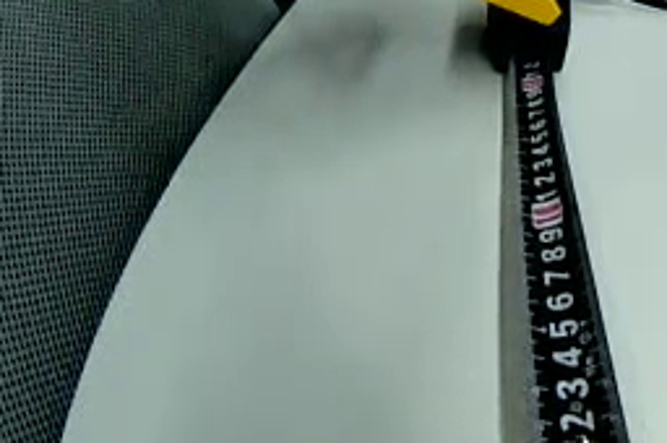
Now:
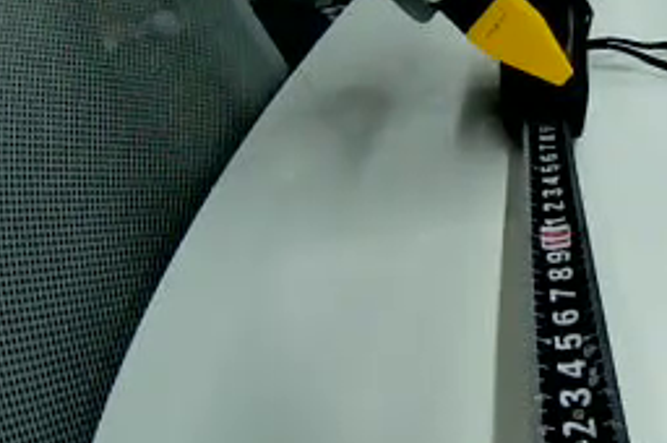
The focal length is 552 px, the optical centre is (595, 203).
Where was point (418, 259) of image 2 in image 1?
[415, 175]
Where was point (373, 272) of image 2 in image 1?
[372, 188]
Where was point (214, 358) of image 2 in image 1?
[212, 277]
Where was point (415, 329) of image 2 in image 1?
[416, 237]
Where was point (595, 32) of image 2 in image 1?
out of view
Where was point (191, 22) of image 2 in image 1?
out of view
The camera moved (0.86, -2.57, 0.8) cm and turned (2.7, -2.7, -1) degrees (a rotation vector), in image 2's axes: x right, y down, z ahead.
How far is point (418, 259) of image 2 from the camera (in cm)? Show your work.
Match in image 1: (415, 175)
Lens distortion: too large to triangulate
Estimated depth ≈ 22.1 cm
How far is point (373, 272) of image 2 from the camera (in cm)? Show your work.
Match in image 1: (372, 188)
Lens distortion: too large to triangulate
Estimated depth ≈ 21.4 cm
